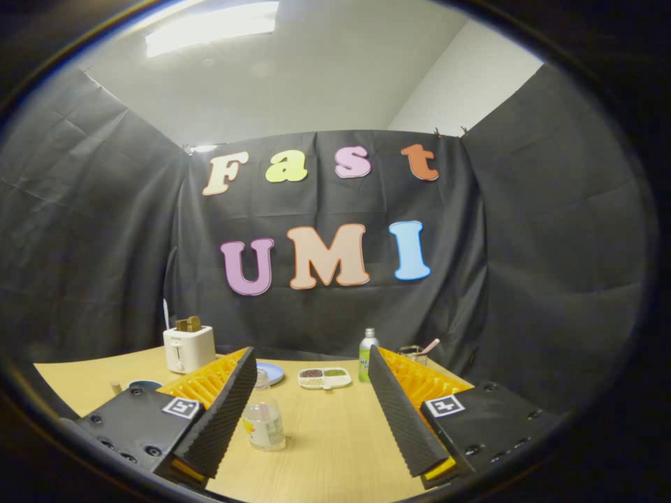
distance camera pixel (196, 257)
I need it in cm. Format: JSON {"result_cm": 111.5}
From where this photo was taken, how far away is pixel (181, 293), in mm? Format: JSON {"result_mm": 1060}
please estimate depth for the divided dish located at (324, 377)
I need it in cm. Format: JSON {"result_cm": 61.4}
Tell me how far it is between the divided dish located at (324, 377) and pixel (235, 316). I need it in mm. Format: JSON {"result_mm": 617}
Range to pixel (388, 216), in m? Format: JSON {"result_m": 1.067}
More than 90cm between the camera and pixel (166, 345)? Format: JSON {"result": false}
